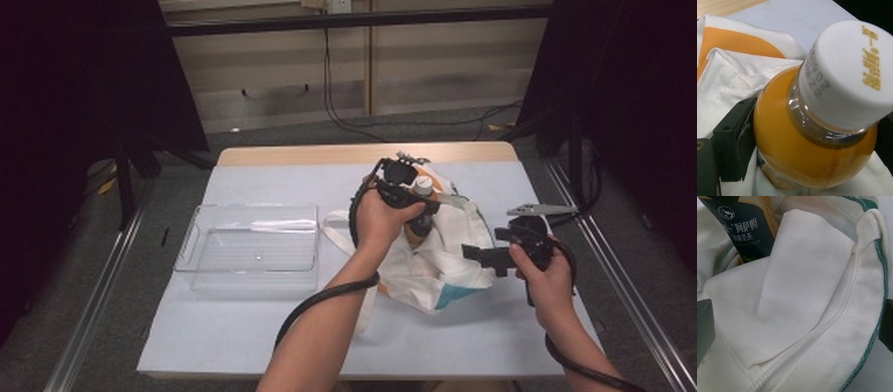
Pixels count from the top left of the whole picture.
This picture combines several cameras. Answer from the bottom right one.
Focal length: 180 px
Tell me the distance from the camera to pixel [706, 257]. Roughly is fine. Reply in plain English.
The distance between the lens and pixel [706, 257] is 20 centimeters.

Depth to the dark-labelled pack near [746, 229], please. Roughly is fine. Reply in plain English.
The dark-labelled pack near [746, 229] sits 15 centimeters from the camera.

From the dark-labelled pack near [746, 229], how far is pixel [706, 257]? Roughly is fine. Reply in plain English.
The dark-labelled pack near [746, 229] and pixel [706, 257] are 7 centimeters apart.

in the picture how much farther away pixel [820, 270] is than pixel [725, 332]
Roughly is fine. Reply in plain English.
How much farther pixel [820, 270] is than pixel [725, 332] from the camera: 3 centimeters.

How far from the camera would you say pixel [755, 331] is? Roughly is fine. Reply in plain English.
From where the picture was taken, pixel [755, 331] is about 14 centimeters away.

